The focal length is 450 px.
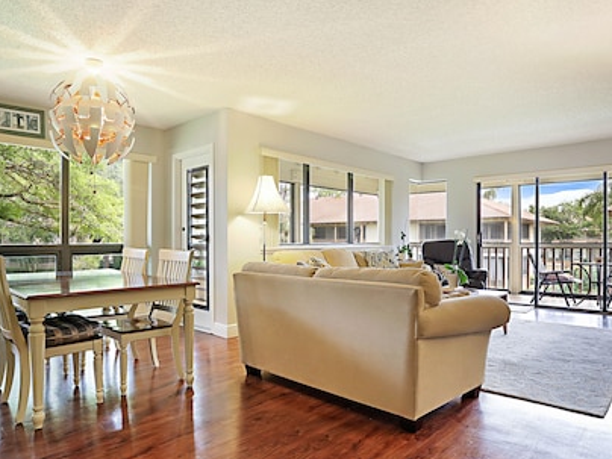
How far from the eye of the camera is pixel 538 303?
7029 millimetres

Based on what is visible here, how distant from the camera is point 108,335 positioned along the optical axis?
2861 millimetres

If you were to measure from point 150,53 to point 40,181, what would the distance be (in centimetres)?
233

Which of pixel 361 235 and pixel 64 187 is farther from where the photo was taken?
pixel 361 235

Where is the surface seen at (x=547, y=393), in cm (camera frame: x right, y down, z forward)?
(160, 109, 300)

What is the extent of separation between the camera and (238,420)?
2.53 metres

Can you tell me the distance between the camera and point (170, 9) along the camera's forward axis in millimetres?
2701

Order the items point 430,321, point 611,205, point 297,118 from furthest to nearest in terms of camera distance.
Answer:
point 611,205 > point 297,118 > point 430,321

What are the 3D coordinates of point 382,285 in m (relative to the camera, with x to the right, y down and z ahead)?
(0.42, 0.31, 2.48)

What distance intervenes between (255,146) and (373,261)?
2.13 m

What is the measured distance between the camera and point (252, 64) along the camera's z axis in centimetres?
356

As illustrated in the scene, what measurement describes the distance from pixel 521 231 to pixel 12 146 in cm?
704

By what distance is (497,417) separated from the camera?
2611mm

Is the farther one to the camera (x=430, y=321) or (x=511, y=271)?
(x=511, y=271)

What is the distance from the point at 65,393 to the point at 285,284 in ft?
5.40

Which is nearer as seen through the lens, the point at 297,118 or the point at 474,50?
the point at 474,50

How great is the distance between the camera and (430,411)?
8.34ft

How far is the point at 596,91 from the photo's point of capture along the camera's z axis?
14.0 feet

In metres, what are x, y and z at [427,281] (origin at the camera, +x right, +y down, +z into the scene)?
(0.64, 0.28, 2.39)

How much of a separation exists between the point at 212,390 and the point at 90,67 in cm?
265

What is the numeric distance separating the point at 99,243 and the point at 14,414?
9.13 ft

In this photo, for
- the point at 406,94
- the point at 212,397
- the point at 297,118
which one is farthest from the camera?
the point at 297,118

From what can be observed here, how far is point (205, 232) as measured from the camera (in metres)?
5.08
